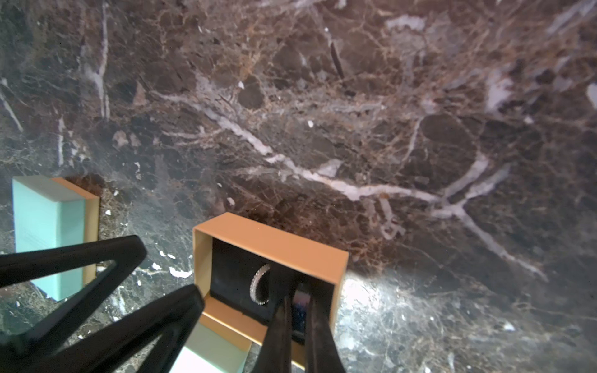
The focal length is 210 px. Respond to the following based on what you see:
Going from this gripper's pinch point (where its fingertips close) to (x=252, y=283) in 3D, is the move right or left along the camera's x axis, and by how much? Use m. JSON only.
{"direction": "left", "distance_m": 0.021}

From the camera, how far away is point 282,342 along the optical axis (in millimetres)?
71

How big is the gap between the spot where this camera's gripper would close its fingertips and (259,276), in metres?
0.02

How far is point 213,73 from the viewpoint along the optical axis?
0.410ft

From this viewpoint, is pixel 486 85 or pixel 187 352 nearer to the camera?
pixel 486 85

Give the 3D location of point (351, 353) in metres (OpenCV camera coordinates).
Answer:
(0.034, 0.091, 0.126)

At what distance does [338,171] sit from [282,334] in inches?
2.91

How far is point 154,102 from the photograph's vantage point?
141 millimetres

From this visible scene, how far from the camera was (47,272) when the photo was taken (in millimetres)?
94

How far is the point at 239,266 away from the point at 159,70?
0.13 metres

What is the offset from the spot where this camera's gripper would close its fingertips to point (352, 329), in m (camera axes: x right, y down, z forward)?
(0.033, 0.025, 0.028)

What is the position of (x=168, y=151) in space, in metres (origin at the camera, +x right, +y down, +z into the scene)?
(-0.087, -0.026, 0.144)

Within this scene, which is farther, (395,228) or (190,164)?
(190,164)

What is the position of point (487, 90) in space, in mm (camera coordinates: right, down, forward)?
(81, -40, 88)

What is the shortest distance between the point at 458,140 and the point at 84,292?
199mm

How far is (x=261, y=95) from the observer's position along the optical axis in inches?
4.65

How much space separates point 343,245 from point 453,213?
0.05 metres

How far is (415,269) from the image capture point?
0.353 feet

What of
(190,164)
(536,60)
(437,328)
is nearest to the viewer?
(536,60)

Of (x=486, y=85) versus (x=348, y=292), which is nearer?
(x=486, y=85)

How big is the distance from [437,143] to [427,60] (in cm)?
3.5

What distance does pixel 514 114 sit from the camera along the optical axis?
87mm

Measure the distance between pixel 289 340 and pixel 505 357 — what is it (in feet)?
0.36

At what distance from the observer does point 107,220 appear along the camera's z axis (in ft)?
0.57

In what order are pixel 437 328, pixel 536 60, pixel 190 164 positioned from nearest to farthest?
pixel 536 60 < pixel 437 328 < pixel 190 164

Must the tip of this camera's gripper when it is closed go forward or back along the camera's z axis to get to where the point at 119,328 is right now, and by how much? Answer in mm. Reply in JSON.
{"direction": "back", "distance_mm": 27}

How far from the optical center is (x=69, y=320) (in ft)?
0.35
